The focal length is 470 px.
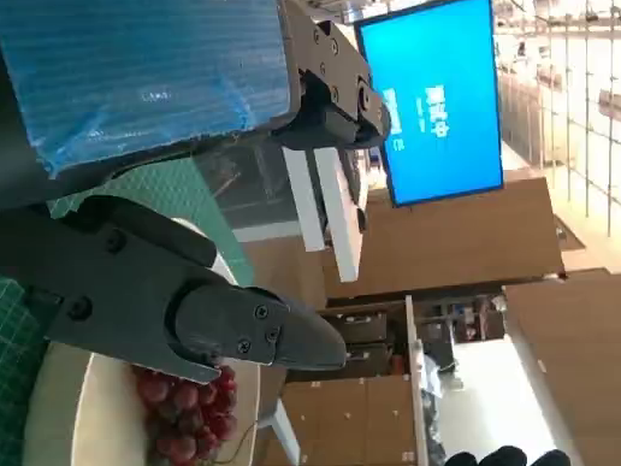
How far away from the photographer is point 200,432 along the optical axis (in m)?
0.344

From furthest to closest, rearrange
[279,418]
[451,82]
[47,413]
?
[451,82]
[279,418]
[47,413]

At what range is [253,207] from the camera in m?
1.717

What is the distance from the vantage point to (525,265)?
2.887 meters

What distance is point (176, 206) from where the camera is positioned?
1.497 feet

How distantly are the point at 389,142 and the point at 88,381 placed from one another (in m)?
1.265

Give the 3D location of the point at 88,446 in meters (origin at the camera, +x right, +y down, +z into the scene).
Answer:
(-0.136, 0.131, 0.286)

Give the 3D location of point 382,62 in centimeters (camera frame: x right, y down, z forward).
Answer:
(20.1, -47.9, 132.1)

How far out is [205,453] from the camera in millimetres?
347

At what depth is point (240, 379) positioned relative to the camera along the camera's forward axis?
442 mm

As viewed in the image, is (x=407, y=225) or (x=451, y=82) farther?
(x=407, y=225)

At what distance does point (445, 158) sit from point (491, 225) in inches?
66.95

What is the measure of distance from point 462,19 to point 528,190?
6.703ft

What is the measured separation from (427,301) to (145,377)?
273.2 cm

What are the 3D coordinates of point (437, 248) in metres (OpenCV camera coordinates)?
(0.794, 0.098, 2.966)

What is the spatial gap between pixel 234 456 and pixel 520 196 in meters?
2.959

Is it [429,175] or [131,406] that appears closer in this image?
[131,406]

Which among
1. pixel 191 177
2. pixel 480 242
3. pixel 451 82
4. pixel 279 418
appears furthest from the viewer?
pixel 480 242

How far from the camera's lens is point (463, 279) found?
2903mm

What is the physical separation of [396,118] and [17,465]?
1.311 metres

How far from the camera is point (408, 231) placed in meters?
3.016

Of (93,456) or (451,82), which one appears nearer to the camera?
(93,456)

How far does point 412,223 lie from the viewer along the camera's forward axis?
9.921ft
